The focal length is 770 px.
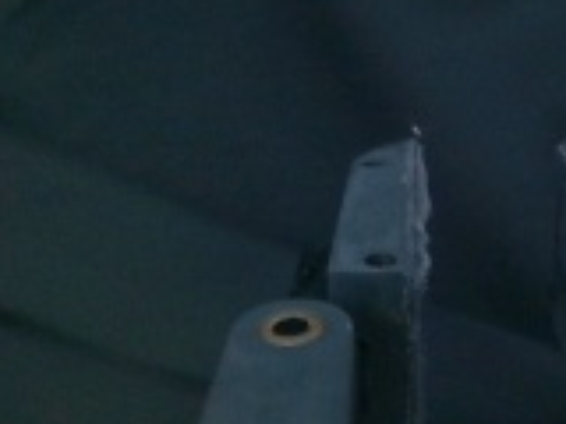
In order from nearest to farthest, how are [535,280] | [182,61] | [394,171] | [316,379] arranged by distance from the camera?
[316,379], [394,171], [535,280], [182,61]

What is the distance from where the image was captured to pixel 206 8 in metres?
0.227

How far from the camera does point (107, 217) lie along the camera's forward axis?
20.3cm

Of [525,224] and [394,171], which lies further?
[525,224]

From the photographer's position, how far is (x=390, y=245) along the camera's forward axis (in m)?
0.080

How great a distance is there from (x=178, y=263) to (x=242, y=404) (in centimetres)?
13.0

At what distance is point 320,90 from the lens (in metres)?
0.207

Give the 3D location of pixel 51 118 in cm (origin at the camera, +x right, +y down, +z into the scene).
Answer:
(-6.3, -2.7, 22.9)

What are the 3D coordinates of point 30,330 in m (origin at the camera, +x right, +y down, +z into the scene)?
(-0.057, 0.027, 0.193)

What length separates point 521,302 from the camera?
167mm

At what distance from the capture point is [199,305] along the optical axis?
7.32 inches

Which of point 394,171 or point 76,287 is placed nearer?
point 394,171

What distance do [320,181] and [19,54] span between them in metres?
0.103

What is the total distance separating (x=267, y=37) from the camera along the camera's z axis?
0.712 feet

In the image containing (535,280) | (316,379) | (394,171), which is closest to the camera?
(316,379)

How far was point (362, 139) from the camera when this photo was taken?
200 mm

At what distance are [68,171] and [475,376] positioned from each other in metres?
0.117

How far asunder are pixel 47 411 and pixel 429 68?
0.119m

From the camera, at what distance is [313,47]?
21.1 centimetres

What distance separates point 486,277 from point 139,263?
83 mm

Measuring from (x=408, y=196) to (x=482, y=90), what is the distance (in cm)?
10.8

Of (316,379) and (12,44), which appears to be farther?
(12,44)

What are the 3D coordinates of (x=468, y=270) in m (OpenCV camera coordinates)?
(0.043, 0.014, 0.174)
